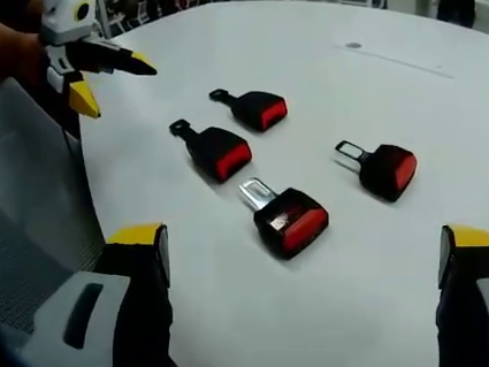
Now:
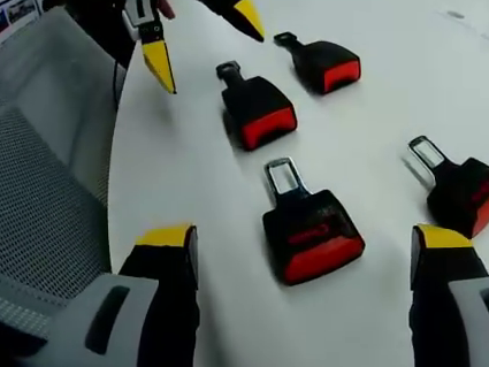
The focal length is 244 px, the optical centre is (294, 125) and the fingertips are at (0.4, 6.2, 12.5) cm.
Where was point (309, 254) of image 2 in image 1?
[293, 229]
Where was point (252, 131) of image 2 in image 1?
[222, 167]
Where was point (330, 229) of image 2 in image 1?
[302, 207]
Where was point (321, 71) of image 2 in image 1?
[257, 114]
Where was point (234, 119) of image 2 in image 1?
[201, 162]
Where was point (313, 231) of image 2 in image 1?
[291, 213]
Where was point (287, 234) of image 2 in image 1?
[272, 222]
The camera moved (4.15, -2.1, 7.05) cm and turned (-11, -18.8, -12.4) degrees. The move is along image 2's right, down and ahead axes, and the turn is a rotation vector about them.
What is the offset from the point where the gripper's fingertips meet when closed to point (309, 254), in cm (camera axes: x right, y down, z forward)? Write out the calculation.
Match in image 1: (293, 229)
Lens distortion: too large to triangulate
Depth: about 12.3 cm
Right of the camera: about 0.9 cm
Down from the camera: about 7.2 cm
Offset = (right, down, depth) - fingertips = (0.9, 7.2, 12.3) - (0.4, 6.2, 12.5) = (0.5, 1.0, -0.2) cm
Between the fingers? maybe
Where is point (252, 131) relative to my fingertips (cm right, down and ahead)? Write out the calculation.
Match in image 1: (222, 167)
Lens distortion: small
With the camera's turn undone = (222, 167) rotated by (11, 18.8, 12.4) degrees = (302, 112)
Parallax in x = 302 - 252 = 50 px
Pixels from centre = 302 - 294 = 8 px
Depth = (focal length * move right - pixels from centre * move ahead) / parallax = (244 * 4.15 - 8 * 7.05) / 50 = (1012.6 - 56.4) / 50 = 956.2 / 50 = 19.1 cm
Right of the camera = (x - centre x) * depth / focal length = (252 - 294) * 19.1 / 244 = -3.3 cm
Down from the camera = (y - centre y) * depth / focal length = (131 - 125) * 19.1 / 244 = 0.5 cm
Offset = (right, down, depth) - fingertips = (-3.3, 0.5, 19.1) - (0.4, 6.2, 12.5) = (-3.7, -5.7, 6.6) cm
Between the fingers? no
